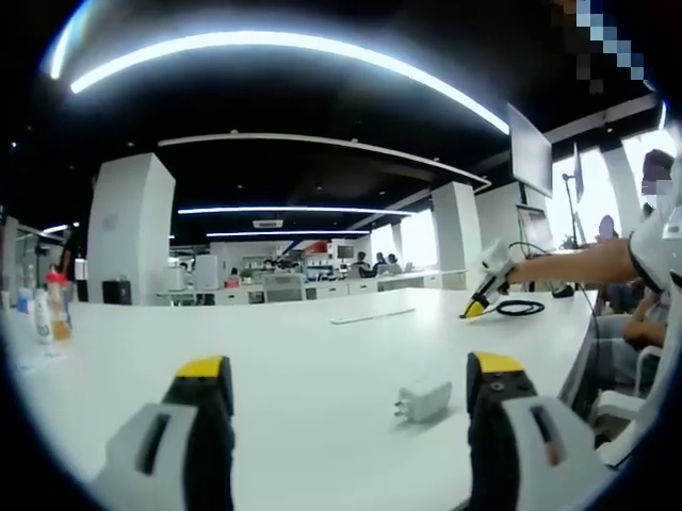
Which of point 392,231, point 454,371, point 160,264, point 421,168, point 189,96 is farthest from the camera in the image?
point 392,231

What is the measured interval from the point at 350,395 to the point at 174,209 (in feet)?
20.074

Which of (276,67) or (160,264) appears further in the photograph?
(160,264)

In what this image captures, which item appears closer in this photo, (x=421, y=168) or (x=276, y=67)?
(x=276, y=67)

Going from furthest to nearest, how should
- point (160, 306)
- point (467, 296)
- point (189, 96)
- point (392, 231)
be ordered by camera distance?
point (392, 231) → point (160, 306) → point (189, 96) → point (467, 296)

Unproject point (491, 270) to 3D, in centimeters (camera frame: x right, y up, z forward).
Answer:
(35.5, -4.0, 46.2)

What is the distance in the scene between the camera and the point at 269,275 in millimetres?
2234

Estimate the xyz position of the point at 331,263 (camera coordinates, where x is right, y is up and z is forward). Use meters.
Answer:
(-0.362, -0.233, 5.959)

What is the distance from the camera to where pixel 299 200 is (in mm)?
5230

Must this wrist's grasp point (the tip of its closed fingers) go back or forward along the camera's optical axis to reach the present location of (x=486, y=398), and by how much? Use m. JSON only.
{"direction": "back", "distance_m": 0.068}

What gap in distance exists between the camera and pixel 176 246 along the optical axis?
509.3cm

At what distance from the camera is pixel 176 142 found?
81.83 inches

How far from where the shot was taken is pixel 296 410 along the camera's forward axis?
209mm

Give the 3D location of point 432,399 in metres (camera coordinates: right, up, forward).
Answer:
(0.085, -0.142, 0.175)

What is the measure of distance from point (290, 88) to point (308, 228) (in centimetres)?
413.0

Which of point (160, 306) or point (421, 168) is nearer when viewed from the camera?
point (160, 306)

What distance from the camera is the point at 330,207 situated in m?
5.645

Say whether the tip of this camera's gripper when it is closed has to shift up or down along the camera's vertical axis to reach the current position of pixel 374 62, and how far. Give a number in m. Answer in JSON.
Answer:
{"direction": "up", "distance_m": 1.654}

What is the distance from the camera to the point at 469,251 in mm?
4260

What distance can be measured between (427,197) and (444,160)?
1.819m

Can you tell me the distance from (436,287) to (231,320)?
320.3cm

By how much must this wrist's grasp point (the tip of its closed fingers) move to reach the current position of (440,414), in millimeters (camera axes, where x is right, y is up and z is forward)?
(100, -114, 48)

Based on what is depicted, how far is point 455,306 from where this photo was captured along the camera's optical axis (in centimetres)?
71.3

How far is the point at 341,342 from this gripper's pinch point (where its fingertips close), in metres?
0.378

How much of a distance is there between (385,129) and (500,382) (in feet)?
11.502

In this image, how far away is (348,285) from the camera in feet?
9.311

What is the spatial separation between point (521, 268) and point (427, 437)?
18.23 inches
